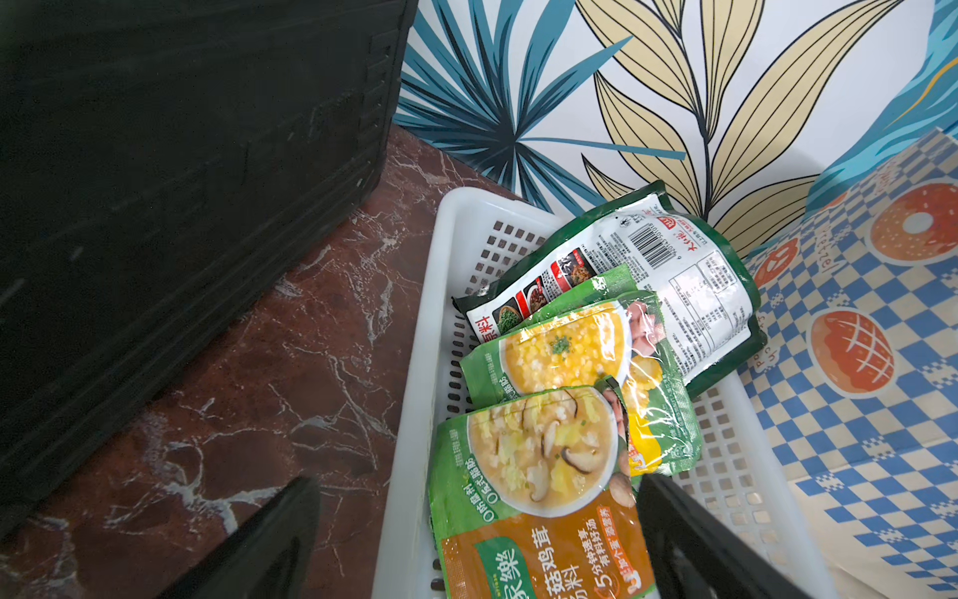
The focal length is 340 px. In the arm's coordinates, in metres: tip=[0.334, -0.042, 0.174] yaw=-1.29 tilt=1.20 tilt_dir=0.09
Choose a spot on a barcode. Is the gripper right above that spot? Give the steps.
Barcode: at (646, 238)
Spot straight below the gripper: (417, 518)
Error right in the image ≈ 0.159 m
Error up in the image ≈ 0.189 m
Image right, in the arm's axes = (cos(yaw), sin(yaw)) = (cos(-1.29), sin(-1.29)) = (0.277, -0.961)
Image up, in the arm's axes = (-sin(yaw), cos(yaw)) = (0.961, 0.277)
Move = error right × image right + error up × image up = 0.159 × (0.277, -0.961) + 0.189 × (0.961, 0.277) = (0.226, -0.100) m
Target = tip + move = (0.334, -0.042) + (0.226, -0.100) = (0.560, -0.142) m
Length of the move = √(0.226² + (-0.100)²) = 0.247 m
Lined up (within 0.02 m)? 0.247 ≥ 0.02, so no
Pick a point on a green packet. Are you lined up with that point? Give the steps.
Green packet: at (537, 531)
Spot straight below the gripper: (417, 518)
Error right in the image ≈ 0.092 m
Error up in the image ≈ 0.005 m (measured in the arm's xy plane; from this camera angle, the point appears below the landing spot)
Image right, in the arm's axes = (cos(yaw), sin(yaw)) = (cos(-1.29), sin(-1.29)) = (0.277, -0.961)
Image up, in the arm's axes = (-sin(yaw), cos(yaw)) = (0.961, 0.277)
Move = error right × image right + error up × image up = 0.092 × (0.277, -0.961) + 0.005 × (0.961, 0.277) = (0.030, -0.087) m
Target = tip + move = (0.334, -0.042) + (0.030, -0.087) = (0.364, -0.129) m
Length of the move = √(0.030² + (-0.087)²) = 0.092 m
Lined up (within 0.02 m)? 0.092 ≥ 0.02, so no
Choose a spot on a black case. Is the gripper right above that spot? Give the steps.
Black case: at (194, 123)
Spot straight below the gripper: (417, 518)
Error right in the image ≈ -0.121 m
Error up in the image ≈ 0.114 m
Image right, in the arm's axes = (cos(yaw), sin(yaw)) = (cos(-1.29), sin(-1.29)) = (0.277, -0.961)
Image up, in the arm's axes = (-sin(yaw), cos(yaw)) = (0.961, 0.277)
Move = error right × image right + error up × image up = -0.121 × (0.277, -0.961) + 0.114 × (0.961, 0.277) = (0.076, 0.148) m
Target = tip + move = (0.334, -0.042) + (0.076, 0.148) = (0.410, 0.106) m
Length of the move = √(0.076² + 0.148²) = 0.166 m
Lined up (within 0.02 m)? 0.166 ≥ 0.02, so no
